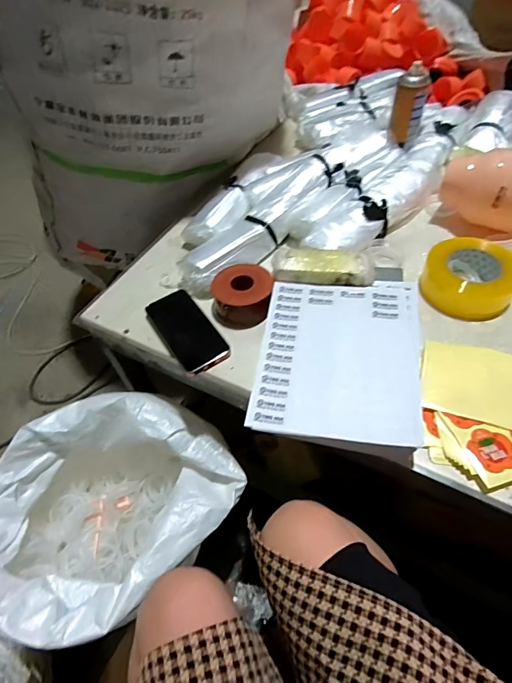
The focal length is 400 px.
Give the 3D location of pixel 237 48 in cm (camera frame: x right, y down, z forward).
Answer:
(-3.4, -53.4, 72.5)

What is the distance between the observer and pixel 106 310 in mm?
689

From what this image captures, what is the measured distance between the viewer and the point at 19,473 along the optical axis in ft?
2.10

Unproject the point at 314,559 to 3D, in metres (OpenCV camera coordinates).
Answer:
(0.060, 0.221, 0.405)

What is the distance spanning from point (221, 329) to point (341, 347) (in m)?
0.19

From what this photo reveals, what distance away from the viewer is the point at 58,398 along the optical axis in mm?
1320

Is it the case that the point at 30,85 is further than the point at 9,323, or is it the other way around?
the point at 9,323

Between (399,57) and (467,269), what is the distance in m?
1.29

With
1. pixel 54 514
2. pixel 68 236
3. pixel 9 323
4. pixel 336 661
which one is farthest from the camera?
pixel 9 323

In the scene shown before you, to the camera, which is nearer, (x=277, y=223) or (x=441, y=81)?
(x=277, y=223)

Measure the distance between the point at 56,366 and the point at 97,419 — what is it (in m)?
0.83

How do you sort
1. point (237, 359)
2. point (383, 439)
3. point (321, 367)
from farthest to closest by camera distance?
point (237, 359) → point (321, 367) → point (383, 439)

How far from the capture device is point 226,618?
408 millimetres

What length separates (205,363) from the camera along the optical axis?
1.953 ft

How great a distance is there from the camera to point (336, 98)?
101.7cm

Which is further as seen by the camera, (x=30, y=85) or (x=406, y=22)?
(x=406, y=22)

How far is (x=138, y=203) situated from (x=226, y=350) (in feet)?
1.65

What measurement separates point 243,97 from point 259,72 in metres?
0.06

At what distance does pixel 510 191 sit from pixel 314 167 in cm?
34.3

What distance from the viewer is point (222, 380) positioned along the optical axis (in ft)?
1.93

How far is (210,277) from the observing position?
0.67m

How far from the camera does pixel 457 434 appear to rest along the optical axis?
19.20 inches

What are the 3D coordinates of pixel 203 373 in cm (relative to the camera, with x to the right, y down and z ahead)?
(-7.8, 4.8, 59.4)
